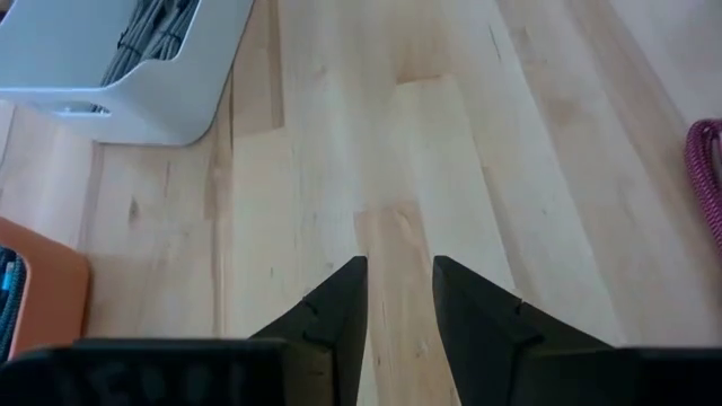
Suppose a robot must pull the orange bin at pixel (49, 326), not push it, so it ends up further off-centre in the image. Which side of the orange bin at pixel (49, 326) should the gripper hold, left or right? Left.
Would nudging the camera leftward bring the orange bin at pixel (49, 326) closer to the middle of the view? Yes.
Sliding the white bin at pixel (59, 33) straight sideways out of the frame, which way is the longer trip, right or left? Right.
